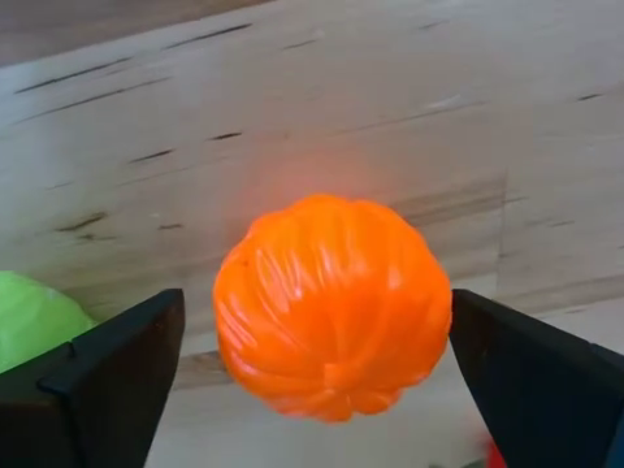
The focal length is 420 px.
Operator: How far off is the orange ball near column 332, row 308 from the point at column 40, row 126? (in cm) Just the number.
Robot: 7.2
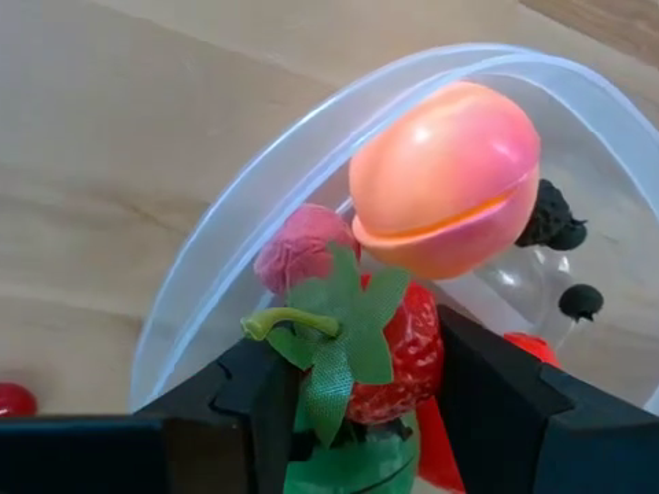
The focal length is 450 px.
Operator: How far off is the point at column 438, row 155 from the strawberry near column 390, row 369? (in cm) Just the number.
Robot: 5.5
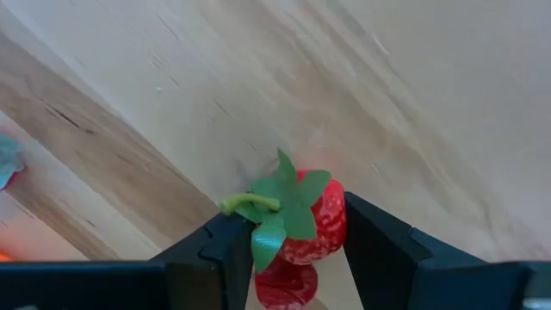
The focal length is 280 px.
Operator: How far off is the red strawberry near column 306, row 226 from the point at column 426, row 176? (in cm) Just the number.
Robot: 5.0
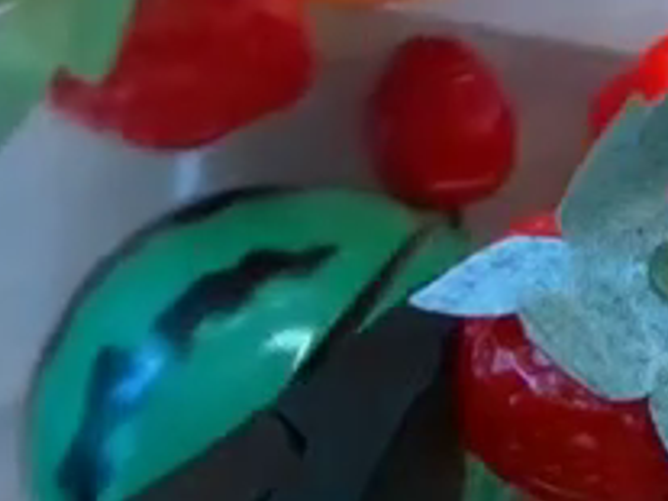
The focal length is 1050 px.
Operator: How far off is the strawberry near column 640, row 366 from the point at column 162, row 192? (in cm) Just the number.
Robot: 10.5
